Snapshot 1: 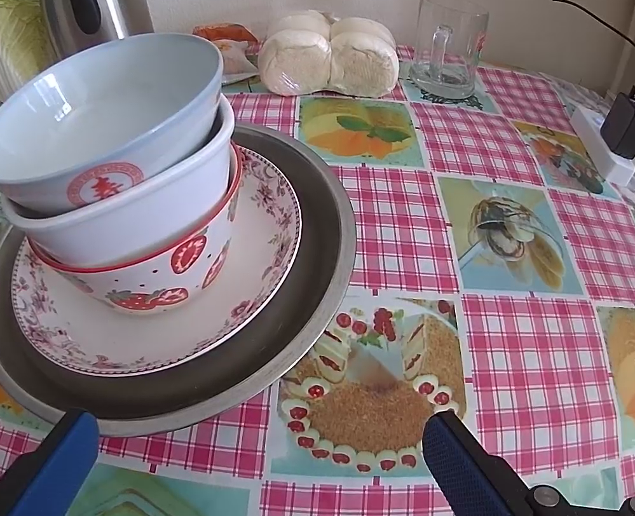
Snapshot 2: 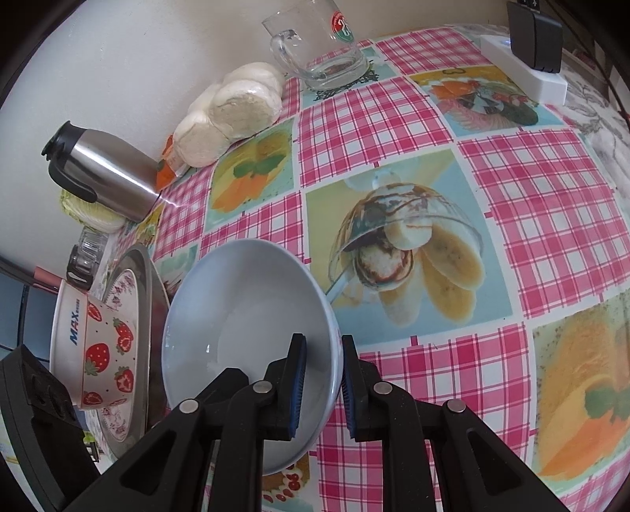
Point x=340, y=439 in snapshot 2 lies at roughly 117 mm from the camera.
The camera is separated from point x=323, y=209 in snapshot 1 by 222 mm.
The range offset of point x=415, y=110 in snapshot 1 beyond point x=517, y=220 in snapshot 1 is 90 mm.
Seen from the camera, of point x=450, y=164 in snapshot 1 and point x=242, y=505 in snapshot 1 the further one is point x=450, y=164 in snapshot 1.
